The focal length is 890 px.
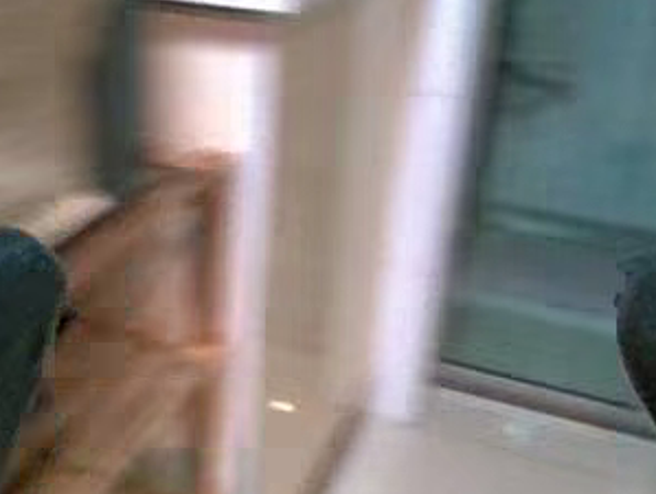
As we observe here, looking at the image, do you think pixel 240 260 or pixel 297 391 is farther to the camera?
pixel 297 391

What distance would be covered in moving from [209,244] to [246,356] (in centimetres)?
12.6

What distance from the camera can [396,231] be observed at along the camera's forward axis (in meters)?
1.224

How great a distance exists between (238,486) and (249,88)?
410 mm

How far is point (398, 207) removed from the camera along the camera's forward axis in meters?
1.211

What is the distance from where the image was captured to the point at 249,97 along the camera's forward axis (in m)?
0.732

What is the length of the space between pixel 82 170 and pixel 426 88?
669mm

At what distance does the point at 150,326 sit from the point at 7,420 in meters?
0.731

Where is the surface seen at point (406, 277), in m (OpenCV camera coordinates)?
(0.106, 0.041, 1.248)

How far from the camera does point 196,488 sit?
88.4 centimetres

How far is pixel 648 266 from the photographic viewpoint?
100mm

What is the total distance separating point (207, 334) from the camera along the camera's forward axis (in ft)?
2.685

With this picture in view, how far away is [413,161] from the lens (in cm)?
118.0

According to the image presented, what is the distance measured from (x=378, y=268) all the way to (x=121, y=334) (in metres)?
0.480

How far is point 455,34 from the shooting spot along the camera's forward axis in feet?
3.632

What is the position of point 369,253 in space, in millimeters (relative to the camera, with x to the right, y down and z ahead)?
(50, 7, 1142)

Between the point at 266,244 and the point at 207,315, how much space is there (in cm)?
8.4

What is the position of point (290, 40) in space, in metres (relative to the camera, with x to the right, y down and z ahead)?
(-0.034, -0.179, 0.753)

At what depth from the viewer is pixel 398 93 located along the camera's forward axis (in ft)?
3.572
